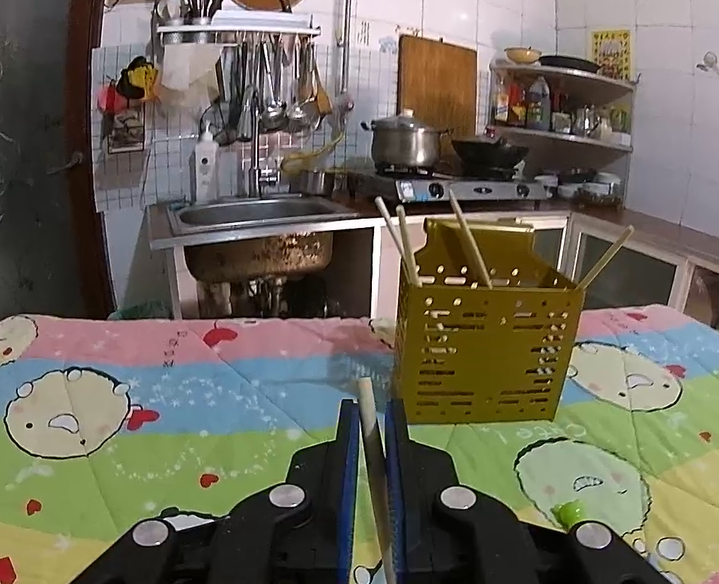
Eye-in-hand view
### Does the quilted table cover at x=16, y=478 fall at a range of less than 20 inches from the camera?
Yes

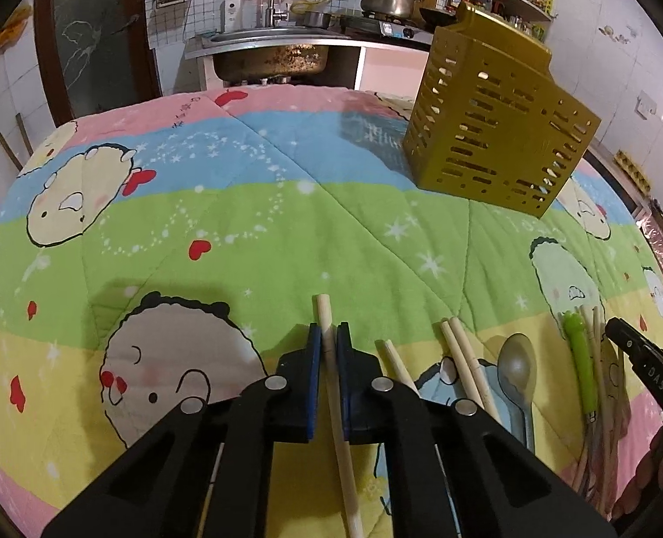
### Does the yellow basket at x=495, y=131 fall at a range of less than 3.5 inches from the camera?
No

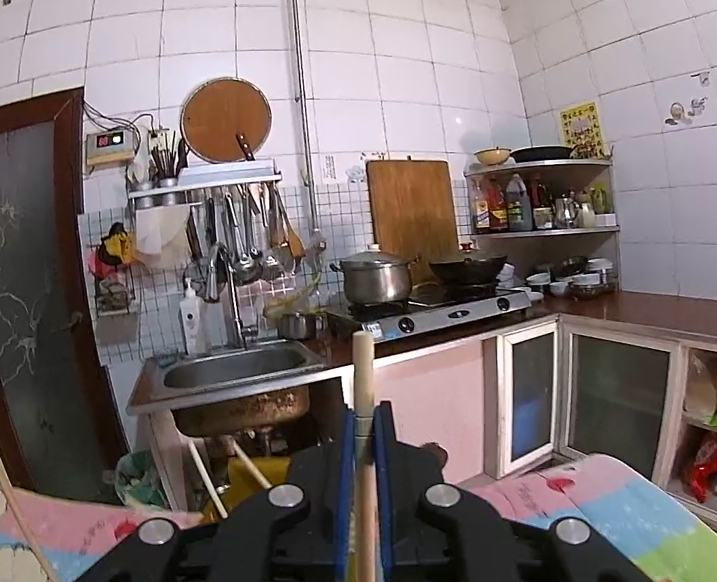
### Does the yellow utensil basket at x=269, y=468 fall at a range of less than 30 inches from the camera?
Yes

